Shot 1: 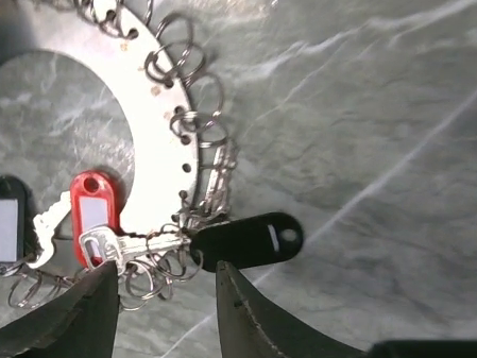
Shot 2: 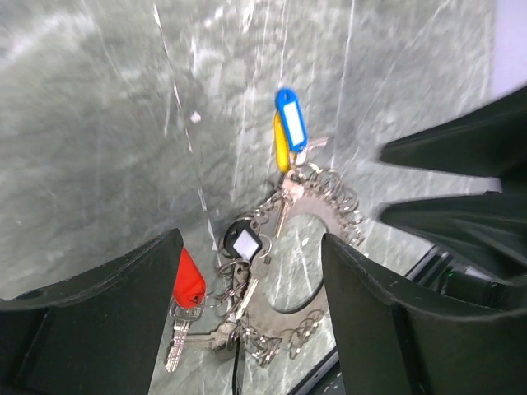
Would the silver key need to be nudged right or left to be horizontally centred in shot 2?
Right.
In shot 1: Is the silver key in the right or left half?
Left.
